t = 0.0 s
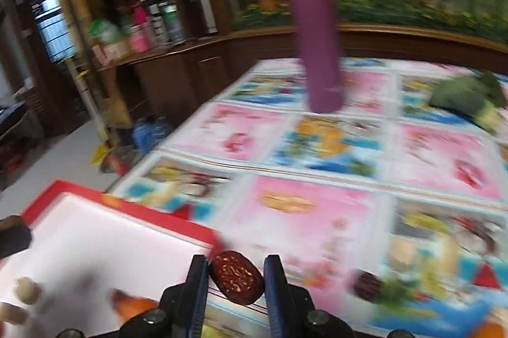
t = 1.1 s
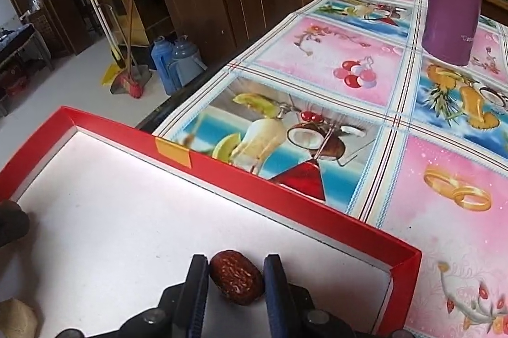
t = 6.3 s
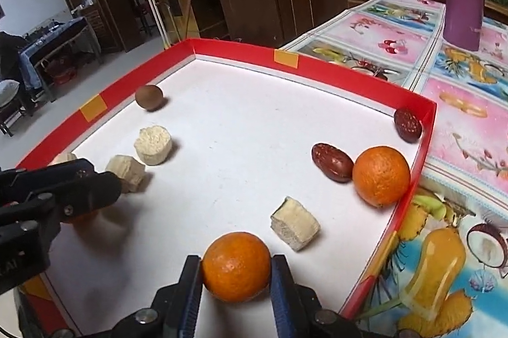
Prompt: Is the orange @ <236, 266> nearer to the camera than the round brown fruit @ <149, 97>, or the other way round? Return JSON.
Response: {"result": "orange"}

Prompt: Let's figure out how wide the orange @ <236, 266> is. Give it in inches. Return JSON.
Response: {"result_in": 1.1}

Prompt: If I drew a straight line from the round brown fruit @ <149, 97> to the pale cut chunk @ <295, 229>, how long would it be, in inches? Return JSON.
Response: {"result_in": 7.0}

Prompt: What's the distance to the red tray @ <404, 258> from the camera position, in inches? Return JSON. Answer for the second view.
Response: {"result_in": 4.1}

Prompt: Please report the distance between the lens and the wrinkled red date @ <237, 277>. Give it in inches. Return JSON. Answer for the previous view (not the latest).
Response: {"result_in": 4.5}

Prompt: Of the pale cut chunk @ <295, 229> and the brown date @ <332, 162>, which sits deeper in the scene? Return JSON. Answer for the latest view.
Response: {"result": "brown date"}

